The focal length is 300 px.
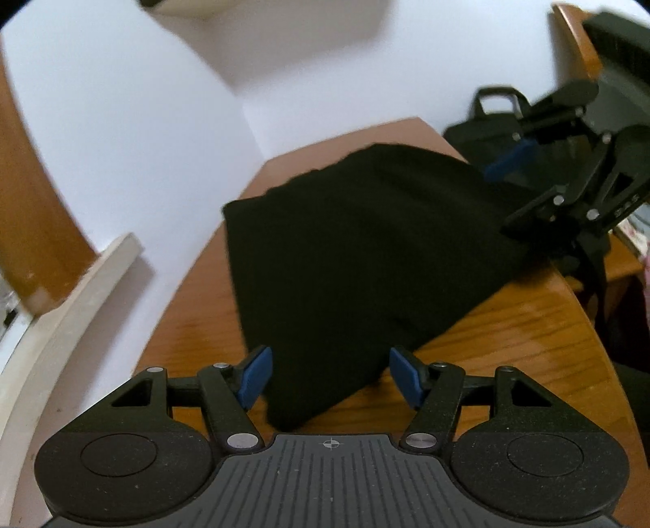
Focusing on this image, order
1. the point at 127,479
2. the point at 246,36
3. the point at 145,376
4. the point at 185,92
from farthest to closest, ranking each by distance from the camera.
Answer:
the point at 246,36 → the point at 185,92 → the point at 145,376 → the point at 127,479

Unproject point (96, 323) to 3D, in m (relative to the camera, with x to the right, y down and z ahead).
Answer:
(-0.241, 0.052, 0.242)

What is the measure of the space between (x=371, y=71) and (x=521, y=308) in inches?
26.48

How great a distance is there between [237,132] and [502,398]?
0.700 metres

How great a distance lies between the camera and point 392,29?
54.6 centimetres

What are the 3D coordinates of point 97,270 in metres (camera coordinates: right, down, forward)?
(-0.223, -0.002, 0.229)

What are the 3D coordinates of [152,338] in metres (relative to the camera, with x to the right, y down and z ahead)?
(-0.211, 0.078, 0.314)

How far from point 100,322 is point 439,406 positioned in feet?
1.055

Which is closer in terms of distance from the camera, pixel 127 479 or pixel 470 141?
pixel 127 479

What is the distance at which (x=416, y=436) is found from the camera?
59 mm

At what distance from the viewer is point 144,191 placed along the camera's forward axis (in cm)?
34.4

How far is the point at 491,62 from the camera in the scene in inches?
22.64

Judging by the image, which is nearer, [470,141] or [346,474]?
[346,474]

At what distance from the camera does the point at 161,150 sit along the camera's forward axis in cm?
38.5

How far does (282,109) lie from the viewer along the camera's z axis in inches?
26.66

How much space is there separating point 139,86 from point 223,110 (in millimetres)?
252

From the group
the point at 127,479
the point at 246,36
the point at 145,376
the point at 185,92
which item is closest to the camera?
the point at 127,479

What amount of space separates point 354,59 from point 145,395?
0.771 m

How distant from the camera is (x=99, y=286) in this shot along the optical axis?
0.745ft

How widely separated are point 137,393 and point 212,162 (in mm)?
521

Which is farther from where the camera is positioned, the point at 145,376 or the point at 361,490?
the point at 145,376

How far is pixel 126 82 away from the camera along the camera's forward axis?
0.308 meters

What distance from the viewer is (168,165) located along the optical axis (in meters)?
0.397
